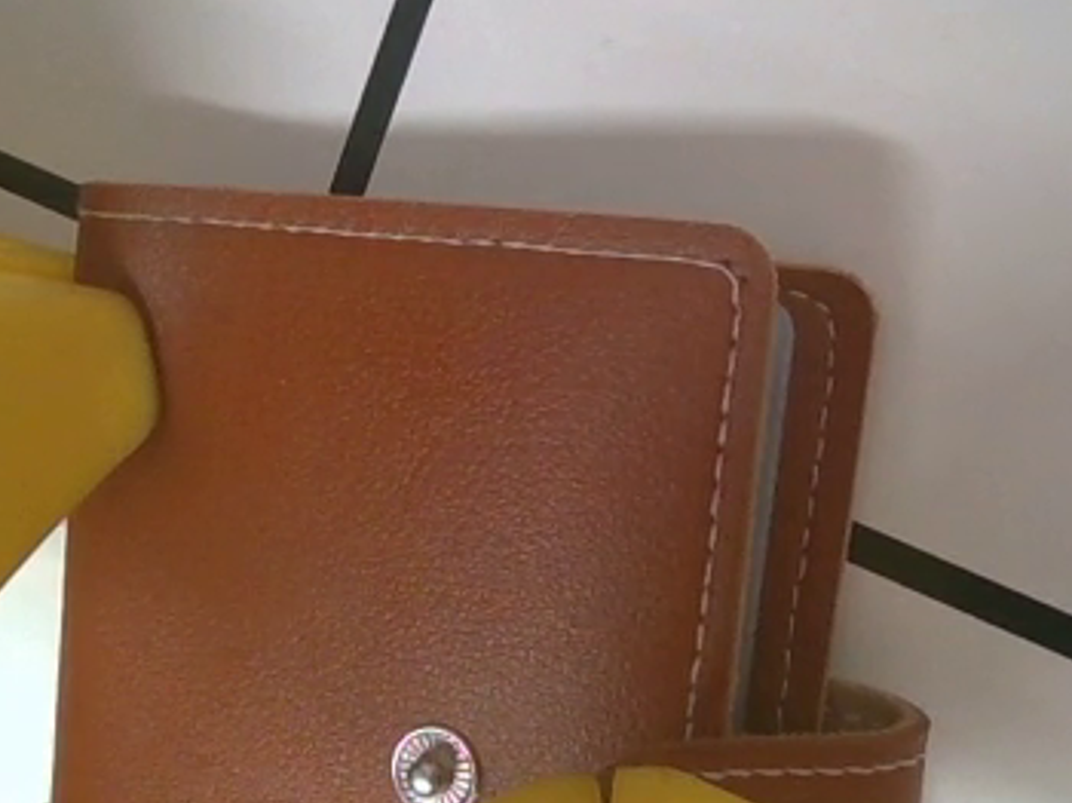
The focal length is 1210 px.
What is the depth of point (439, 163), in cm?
12.6
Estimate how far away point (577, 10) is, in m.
0.121
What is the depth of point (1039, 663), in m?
0.116
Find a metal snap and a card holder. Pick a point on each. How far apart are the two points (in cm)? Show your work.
Metal snap: at (430, 767), depth ≈ 10.9 cm
Card holder: at (399, 534), depth ≈ 10.9 cm
Difference in the image plane ≈ 2.1 cm
Depth difference = 10.9 - 10.9 = 0.0 cm
Total distance = √(difference in the image plane² + depth difference²) = √(2.1² + 0.0²) = 2.1 cm
